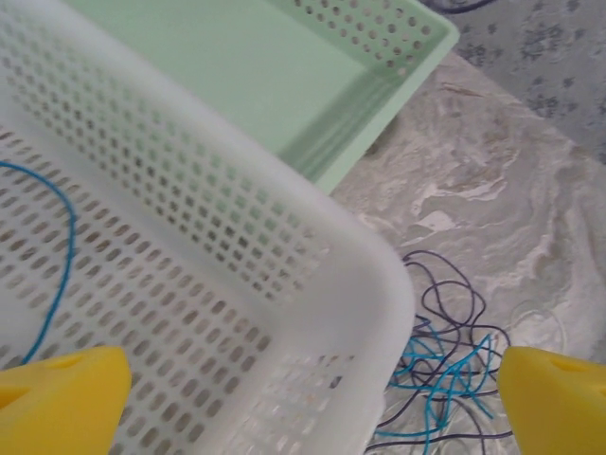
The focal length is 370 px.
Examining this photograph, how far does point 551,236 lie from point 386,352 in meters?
0.281

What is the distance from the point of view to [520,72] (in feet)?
1.578

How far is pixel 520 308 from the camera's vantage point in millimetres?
305

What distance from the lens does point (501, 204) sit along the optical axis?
0.352 meters

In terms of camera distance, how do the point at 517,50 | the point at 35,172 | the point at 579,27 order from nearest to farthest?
1. the point at 35,172
2. the point at 579,27
3. the point at 517,50

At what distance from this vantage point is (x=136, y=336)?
22.5 centimetres

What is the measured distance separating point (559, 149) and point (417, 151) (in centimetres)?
18.3

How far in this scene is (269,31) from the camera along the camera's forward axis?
382 millimetres

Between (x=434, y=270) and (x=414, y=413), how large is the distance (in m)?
0.110

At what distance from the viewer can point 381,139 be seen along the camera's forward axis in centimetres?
35.5

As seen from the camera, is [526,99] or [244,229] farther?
[526,99]

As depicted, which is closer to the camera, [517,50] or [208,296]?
[208,296]

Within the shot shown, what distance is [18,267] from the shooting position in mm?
227

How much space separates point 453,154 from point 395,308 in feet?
0.834

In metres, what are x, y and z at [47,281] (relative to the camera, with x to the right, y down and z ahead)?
(-0.161, 0.033, 0.227)

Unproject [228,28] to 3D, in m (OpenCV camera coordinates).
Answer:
(-0.079, -0.200, 0.371)

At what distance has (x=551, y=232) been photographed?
35.1cm
